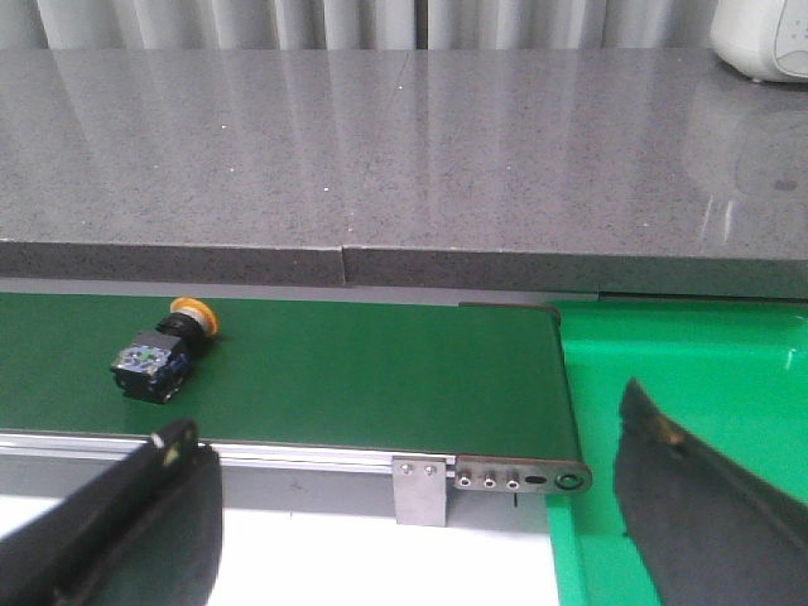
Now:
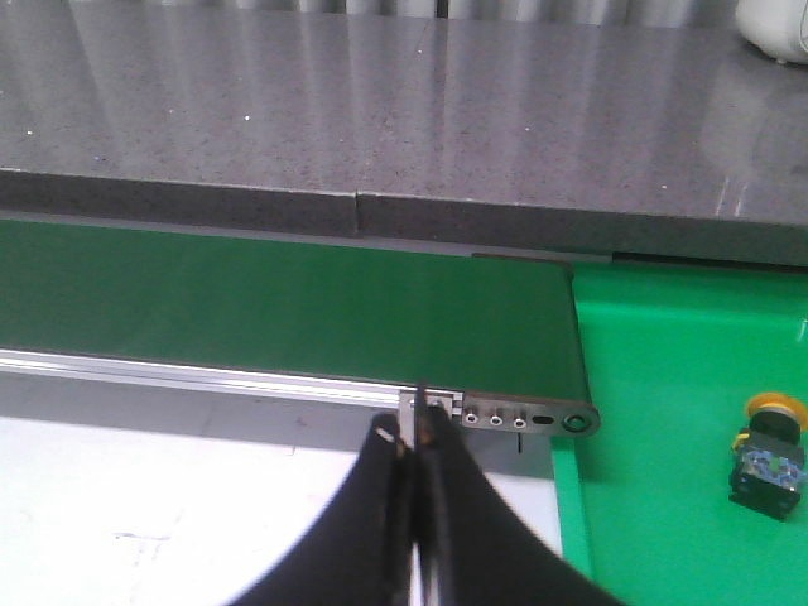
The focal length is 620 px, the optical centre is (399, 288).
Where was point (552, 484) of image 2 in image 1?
[548, 539]
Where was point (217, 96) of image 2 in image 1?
[202, 147]
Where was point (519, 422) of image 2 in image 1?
[512, 483]
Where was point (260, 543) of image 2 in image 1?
out of view
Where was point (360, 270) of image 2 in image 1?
[349, 328]
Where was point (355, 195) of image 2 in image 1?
[341, 248]
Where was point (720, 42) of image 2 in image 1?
[696, 61]
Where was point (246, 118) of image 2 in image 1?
[231, 170]
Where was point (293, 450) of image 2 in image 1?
[290, 514]
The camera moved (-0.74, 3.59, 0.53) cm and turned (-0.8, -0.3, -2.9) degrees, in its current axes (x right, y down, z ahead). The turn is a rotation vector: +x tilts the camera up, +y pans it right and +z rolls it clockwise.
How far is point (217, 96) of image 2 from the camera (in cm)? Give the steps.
In image 1: (202, 147)
Lens distortion: small
With the camera's turn undone = (202, 147) rotated by (0.8, 0.3, 2.9) degrees = (213, 128)
Disparity in y = 128 - 96 = 32 px
Pixels from centre = 128 - 288 = -160 px
Depth = (focal length * move down - pixels from centre * move ahead) / disparity = (620 * 3.59 - (-160) * 0.53) / 32 = (2225.8 - (-84.8)) / 32 = 2310.6 / 32 = 72.2 cm
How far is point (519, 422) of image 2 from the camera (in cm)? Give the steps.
In image 1: (512, 483)
Lens distortion: small
With the camera's turn undone = (512, 483) rotated by (0.8, 0.3, 2.9) degrees = (505, 479)
Disparity in y = 479 - 422 = 57 px
Pixels from centre = 479 - 288 = 191 px
Depth = (focal length * move down - pixels from centre * move ahead) / disparity = (620 * 3.59 - 191 * 0.53) / 57 = (2225.8 - 101.23) / 57 = 2124.57 / 57 = 37.3 cm
